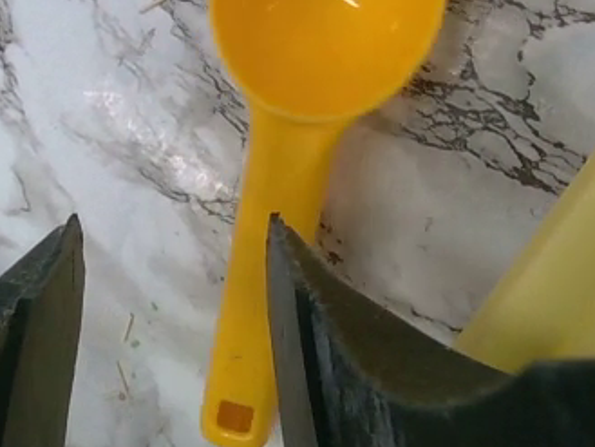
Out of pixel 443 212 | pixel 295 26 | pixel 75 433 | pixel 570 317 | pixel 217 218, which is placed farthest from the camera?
pixel 75 433

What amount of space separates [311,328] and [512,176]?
13.2cm

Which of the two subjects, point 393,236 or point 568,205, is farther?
point 393,236

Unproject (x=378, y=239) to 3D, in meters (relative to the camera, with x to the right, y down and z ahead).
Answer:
(0.024, 0.005, 0.225)

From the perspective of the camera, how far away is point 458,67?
0.209m

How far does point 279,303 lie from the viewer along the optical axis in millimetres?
131

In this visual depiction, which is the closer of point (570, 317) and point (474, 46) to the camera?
point (570, 317)

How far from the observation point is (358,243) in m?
0.227

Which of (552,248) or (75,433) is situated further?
(75,433)

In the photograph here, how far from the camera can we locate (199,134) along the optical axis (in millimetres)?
235

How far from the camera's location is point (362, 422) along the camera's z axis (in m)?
0.069

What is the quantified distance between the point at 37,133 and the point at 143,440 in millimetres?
119

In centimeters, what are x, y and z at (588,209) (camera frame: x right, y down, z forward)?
(4.9, -0.3, 12.9)

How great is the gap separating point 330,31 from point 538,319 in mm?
95

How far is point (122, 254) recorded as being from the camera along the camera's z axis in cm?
25.1

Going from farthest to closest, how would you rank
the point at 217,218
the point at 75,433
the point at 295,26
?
the point at 75,433 > the point at 217,218 > the point at 295,26

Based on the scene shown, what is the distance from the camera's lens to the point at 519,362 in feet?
0.444

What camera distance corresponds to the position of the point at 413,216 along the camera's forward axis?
221mm

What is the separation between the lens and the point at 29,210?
0.851 ft

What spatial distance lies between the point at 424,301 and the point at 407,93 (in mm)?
63

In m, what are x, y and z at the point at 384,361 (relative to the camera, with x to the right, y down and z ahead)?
(0.009, 0.015, 0.083)

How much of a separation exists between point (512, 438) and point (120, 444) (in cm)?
24.6

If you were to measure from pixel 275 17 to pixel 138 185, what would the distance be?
86 mm
